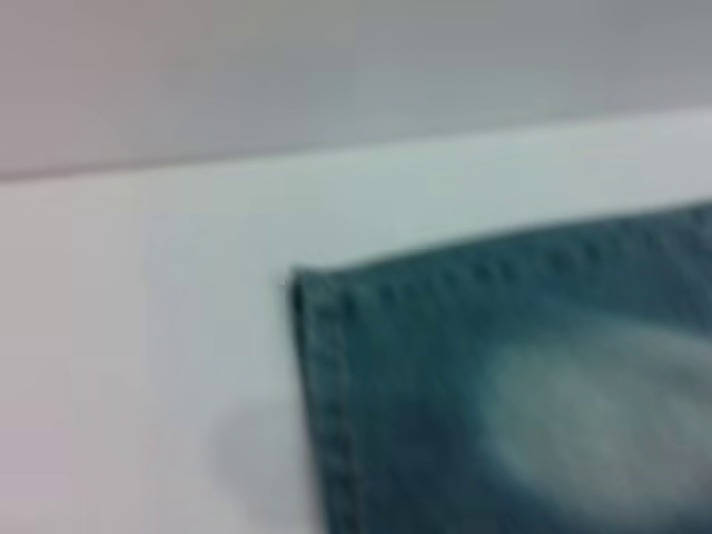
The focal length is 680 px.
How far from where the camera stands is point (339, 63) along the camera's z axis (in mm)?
372

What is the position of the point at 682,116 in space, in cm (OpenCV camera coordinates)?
(21.9, -10.1, 44.9)

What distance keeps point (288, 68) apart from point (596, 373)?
0.728 feet

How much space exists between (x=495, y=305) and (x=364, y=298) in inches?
2.58

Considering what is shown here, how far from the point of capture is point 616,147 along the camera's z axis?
1.393 ft

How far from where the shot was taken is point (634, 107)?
45.0 centimetres

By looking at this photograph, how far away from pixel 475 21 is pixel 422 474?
0.240 meters

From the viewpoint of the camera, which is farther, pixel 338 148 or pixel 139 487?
pixel 338 148

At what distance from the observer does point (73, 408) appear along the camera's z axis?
0.300m

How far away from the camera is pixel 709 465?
29.9cm

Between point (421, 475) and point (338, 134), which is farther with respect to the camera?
point (338, 134)

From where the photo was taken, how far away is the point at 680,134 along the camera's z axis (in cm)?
43.7

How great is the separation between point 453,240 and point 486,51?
11.2 centimetres

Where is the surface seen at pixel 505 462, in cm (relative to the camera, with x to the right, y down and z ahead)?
(6.7, 8.3, 29.3)

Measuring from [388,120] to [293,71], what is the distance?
7.1 cm

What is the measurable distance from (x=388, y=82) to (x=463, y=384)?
181 mm

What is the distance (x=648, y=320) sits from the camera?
34.0 centimetres

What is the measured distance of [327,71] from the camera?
374 mm

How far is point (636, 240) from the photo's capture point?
0.370 m

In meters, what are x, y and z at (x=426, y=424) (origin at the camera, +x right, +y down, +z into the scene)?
(0.034, 0.068, 0.300)

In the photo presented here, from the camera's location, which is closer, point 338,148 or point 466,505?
point 466,505
